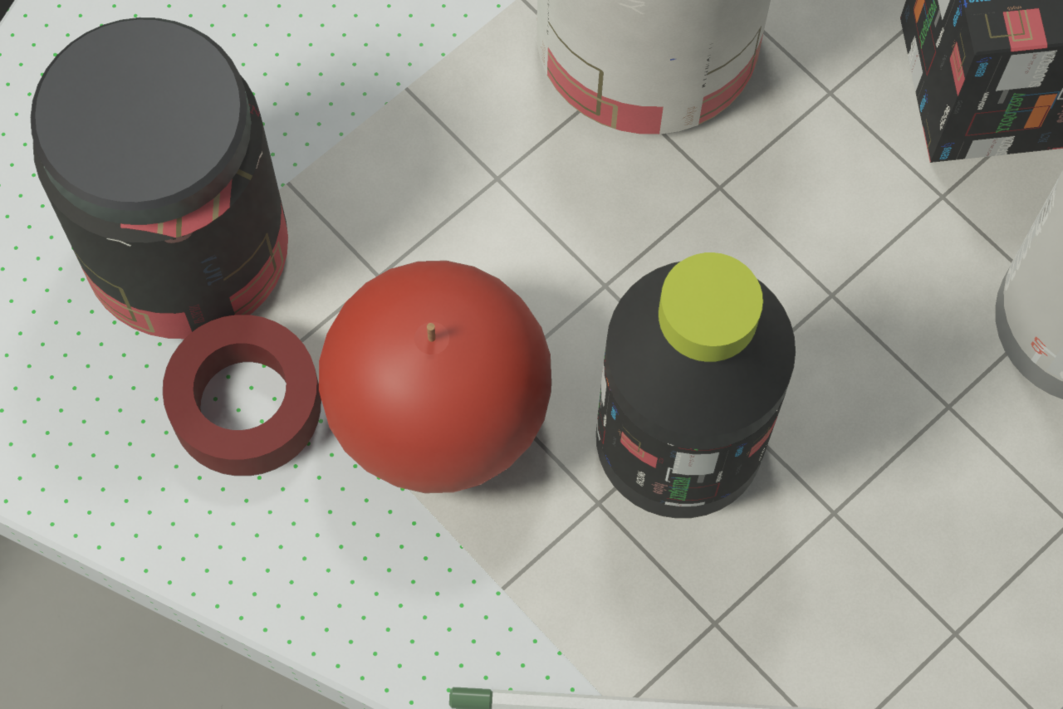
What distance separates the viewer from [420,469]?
69.8 centimetres

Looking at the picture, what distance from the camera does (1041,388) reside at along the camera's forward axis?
0.761 meters

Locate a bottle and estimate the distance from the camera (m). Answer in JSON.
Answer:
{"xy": [692, 385], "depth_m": 0.649}

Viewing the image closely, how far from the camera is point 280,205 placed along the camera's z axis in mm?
747

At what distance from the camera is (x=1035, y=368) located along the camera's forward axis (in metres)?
0.753

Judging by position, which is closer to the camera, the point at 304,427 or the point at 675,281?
the point at 675,281

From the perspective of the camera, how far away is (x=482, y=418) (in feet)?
2.267

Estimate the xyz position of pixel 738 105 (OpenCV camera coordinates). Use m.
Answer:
(0.077, -0.093, 0.801)

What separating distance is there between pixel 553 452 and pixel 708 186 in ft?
0.388

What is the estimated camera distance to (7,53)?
31.77 inches

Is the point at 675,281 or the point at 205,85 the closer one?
the point at 675,281

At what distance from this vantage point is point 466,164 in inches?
31.16

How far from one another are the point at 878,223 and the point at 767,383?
0.149 m

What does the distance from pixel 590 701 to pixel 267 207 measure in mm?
198

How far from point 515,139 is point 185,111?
0.521ft

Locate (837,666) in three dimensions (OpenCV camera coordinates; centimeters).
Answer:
(10.4, 10.6, 72.6)

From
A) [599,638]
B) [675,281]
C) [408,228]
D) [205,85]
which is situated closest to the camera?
[675,281]

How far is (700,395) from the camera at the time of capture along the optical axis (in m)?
0.651
